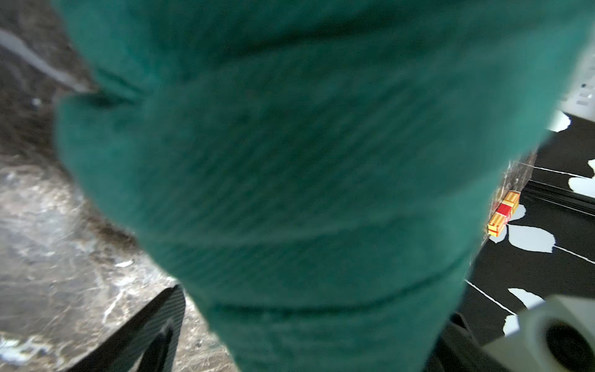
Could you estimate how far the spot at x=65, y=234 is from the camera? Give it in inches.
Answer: 3.4 in
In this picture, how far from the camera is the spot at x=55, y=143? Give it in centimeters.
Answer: 7.5 cm
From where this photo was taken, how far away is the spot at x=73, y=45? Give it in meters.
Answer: 0.069 m
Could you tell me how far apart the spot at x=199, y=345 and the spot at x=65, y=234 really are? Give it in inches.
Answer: 4.3 in
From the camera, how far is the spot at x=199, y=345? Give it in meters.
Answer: 0.145 m
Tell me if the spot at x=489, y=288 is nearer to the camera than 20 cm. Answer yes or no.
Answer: no
